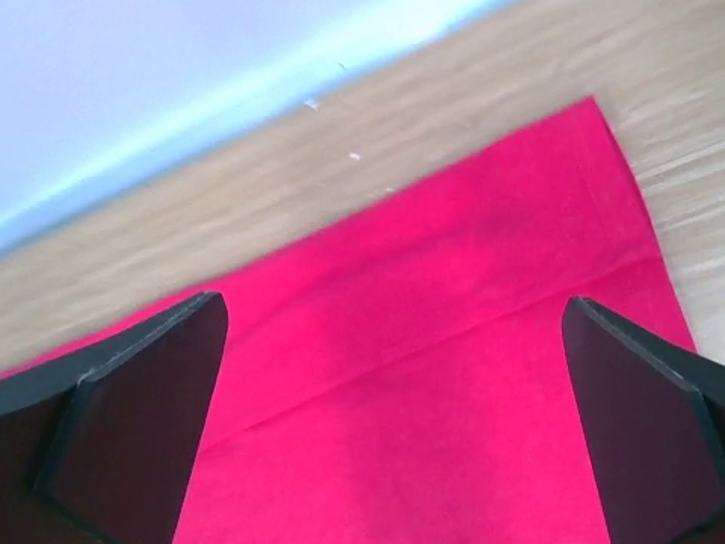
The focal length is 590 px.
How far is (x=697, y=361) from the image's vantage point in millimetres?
95

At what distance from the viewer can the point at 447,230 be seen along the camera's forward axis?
15.07 inches

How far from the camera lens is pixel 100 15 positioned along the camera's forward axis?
0.331 metres

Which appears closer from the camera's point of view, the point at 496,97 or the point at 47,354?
the point at 496,97

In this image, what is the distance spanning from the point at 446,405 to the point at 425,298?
0.070 m

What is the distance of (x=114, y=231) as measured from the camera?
51.1 centimetres

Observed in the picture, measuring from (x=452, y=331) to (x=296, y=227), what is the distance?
0.458 feet

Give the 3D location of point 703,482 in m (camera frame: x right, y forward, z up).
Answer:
(0.047, 0.079, -0.029)

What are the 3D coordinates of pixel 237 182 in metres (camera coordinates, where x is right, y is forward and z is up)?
(-0.096, 0.461, 0.070)

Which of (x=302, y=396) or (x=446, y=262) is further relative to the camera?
(x=302, y=396)

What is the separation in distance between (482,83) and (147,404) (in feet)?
1.092

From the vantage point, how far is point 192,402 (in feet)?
0.431

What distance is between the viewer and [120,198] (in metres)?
0.511

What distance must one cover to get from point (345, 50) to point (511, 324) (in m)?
0.228

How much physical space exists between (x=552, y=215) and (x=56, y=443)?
0.321m

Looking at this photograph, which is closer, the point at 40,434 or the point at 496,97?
the point at 40,434

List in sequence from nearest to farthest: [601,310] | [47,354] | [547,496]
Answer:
[601,310] → [547,496] → [47,354]

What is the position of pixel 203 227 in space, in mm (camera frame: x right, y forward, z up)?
(-125, 473, 36)

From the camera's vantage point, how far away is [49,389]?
86 millimetres

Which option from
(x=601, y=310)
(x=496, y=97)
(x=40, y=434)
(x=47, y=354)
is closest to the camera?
(x=40, y=434)

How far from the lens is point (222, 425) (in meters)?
0.452

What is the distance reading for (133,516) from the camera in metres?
0.105

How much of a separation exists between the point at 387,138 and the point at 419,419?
191 mm
